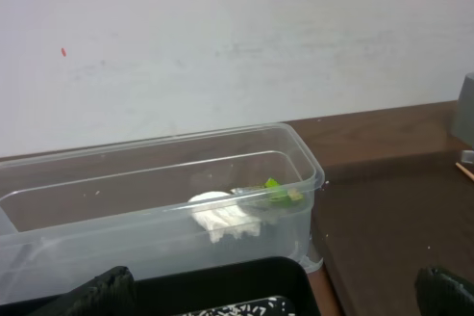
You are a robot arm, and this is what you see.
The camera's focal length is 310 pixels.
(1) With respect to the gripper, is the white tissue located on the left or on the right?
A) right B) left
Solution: B)
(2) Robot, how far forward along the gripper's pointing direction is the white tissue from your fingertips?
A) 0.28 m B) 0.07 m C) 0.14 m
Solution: C)
